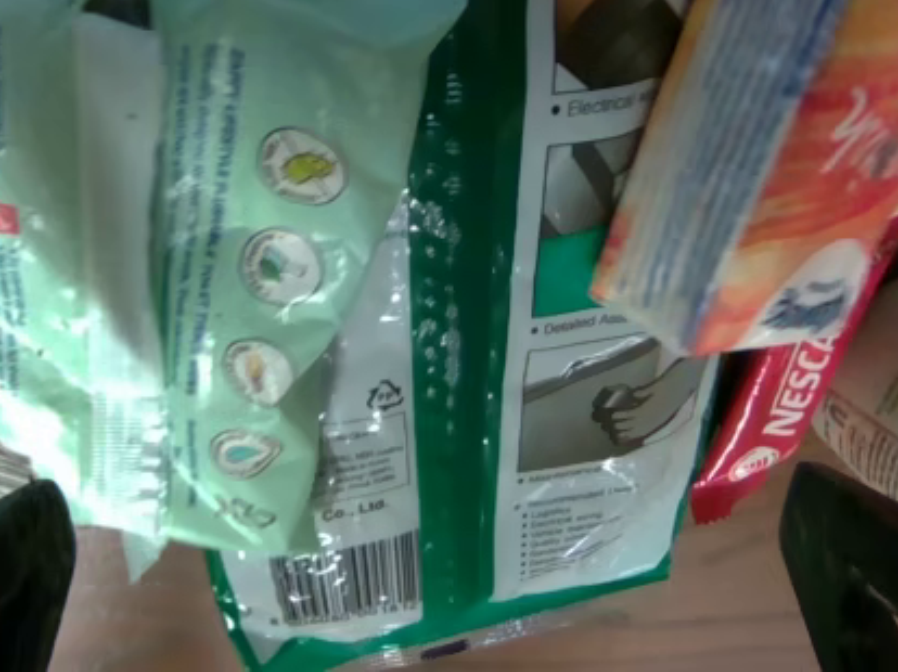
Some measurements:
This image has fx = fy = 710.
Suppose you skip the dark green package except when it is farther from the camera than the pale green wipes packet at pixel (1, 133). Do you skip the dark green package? no
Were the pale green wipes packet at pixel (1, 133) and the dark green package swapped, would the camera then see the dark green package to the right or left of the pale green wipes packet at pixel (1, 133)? left
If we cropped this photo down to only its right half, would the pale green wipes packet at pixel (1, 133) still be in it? no
